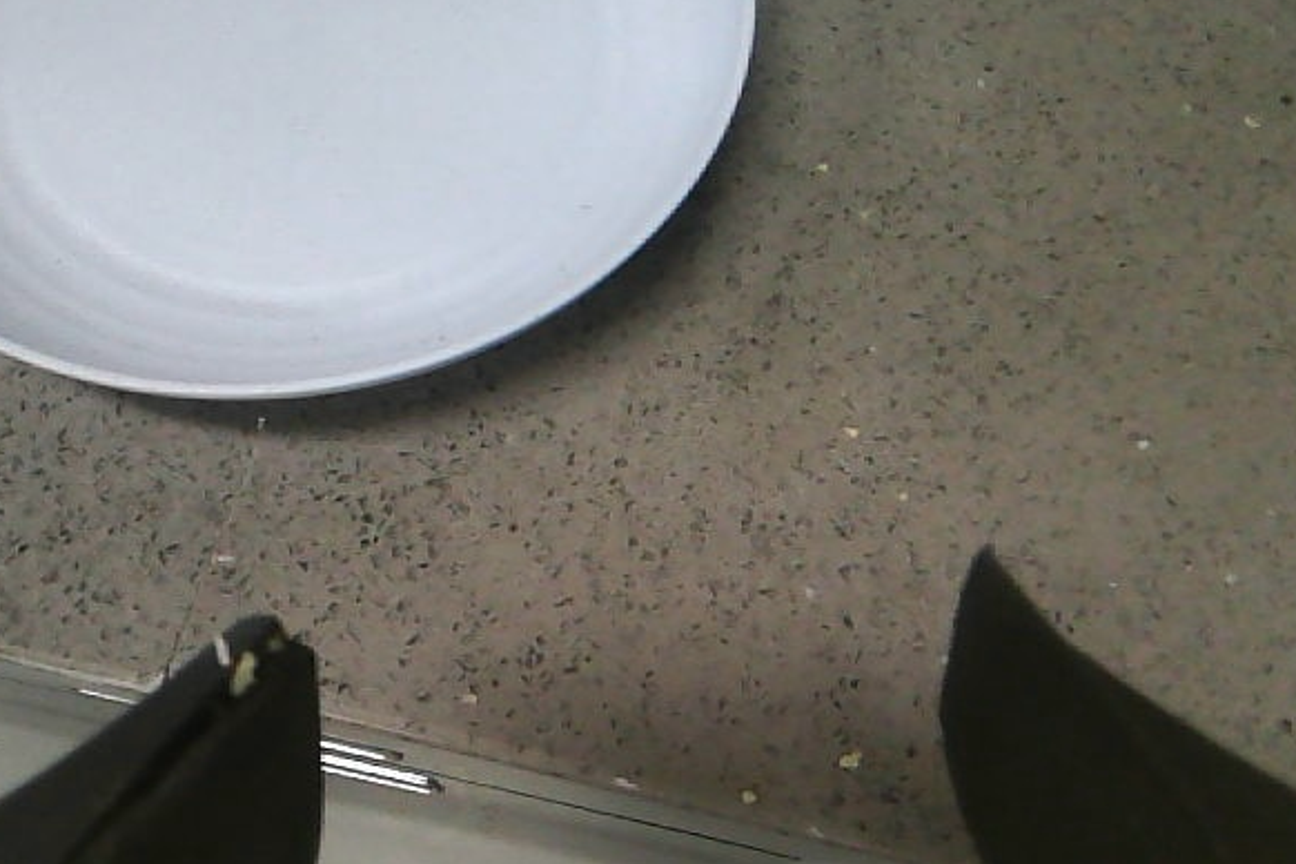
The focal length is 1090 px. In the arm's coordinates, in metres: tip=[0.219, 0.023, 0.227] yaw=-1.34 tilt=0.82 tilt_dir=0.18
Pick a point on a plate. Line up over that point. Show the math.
Plate: at (246, 136)
Going straight down, the gripper lands at: (603, 806)
Error right in the picture ~ -0.088 m
Error up in the picture ~ 0.158 m
Picture right, in the arm's axes = (cos(yaw), sin(yaw)) = (cos(-1.34), sin(-1.34)) = (0.229, -0.973)
Picture up, in the arm's axes = (-sin(yaw), cos(yaw)) = (0.973, 0.229)
Move = error right * picture right + error up * picture up = -0.088 * (0.229, -0.973) + 0.158 * (0.973, 0.229) = (0.134, 0.122) m
Goal = tip + move = (0.219, 0.023) + (0.134, 0.122) = (0.353, 0.145) m
Length of the move = sqrt(0.134**2 + 0.122**2) = 0.181 m
Lined up to begin with (within 0.02 m)? 0.181 >= 0.02, so no
